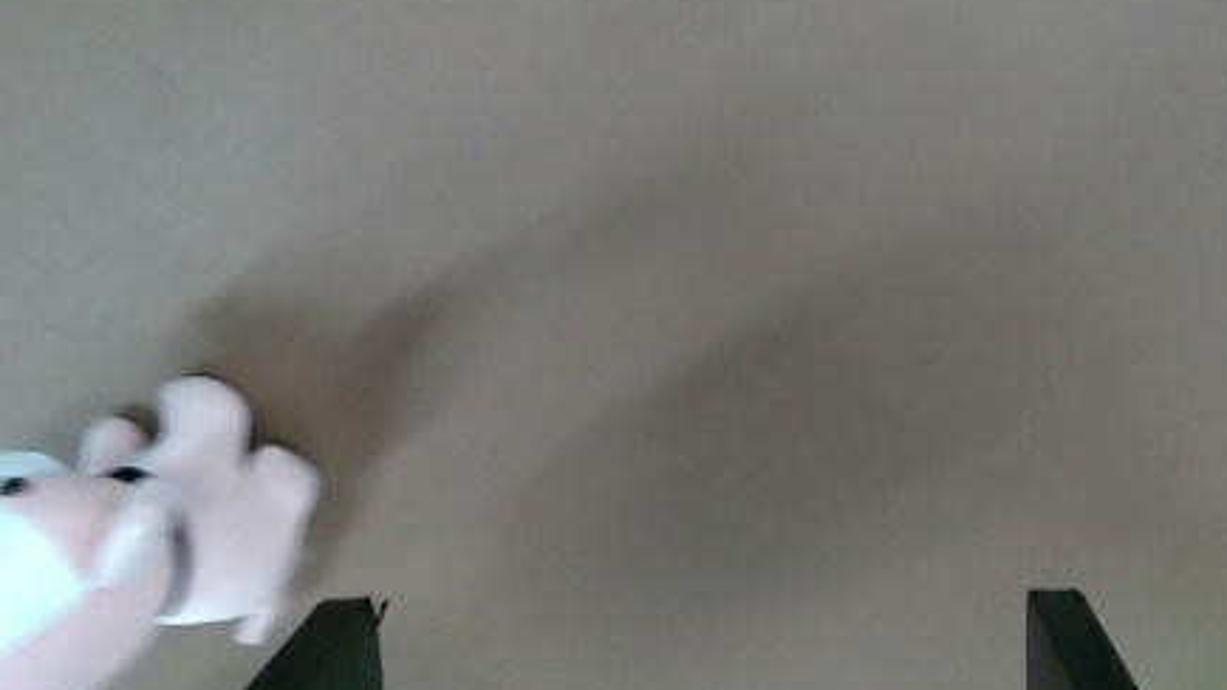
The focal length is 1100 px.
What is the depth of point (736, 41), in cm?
51.1
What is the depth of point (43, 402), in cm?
57.2
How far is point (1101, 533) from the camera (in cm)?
60.2
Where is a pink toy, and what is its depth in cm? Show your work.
Pixel: (24, 575)
Edge pixels: (21, 454), (122, 669)
Apparent span = sqrt((122 - 21)^2 + (669 - 454)^2) = 238 px
Physical span ≈ 10.1 cm
Distance = focal length * physical span / apparent span = 1100 * 10.1 / 238 = 46.7 cm
